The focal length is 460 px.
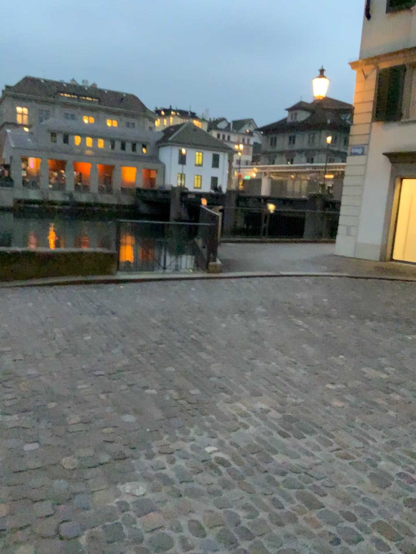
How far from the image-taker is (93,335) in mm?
4707

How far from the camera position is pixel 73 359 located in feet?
13.0

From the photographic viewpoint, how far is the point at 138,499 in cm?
206

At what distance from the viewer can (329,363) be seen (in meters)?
4.17

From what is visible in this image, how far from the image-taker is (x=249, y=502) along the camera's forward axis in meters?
2.10

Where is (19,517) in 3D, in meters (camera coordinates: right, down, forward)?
(-0.78, 1.03, 1.92)

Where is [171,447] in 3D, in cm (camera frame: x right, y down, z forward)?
(-20, 97, 254)

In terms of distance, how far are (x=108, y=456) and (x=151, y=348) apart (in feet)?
6.35

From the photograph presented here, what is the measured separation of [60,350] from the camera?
4.18 meters

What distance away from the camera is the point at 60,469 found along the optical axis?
2.28m

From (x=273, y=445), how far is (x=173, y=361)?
158 cm

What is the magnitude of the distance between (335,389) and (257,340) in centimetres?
144

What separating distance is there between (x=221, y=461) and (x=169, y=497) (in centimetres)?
41

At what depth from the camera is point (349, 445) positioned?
2.65 meters

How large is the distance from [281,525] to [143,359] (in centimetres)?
228

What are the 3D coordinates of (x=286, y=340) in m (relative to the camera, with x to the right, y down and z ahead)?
(0.84, 0.74, 4.94)

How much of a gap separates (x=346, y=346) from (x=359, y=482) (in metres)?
2.63

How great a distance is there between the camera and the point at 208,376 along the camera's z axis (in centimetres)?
370
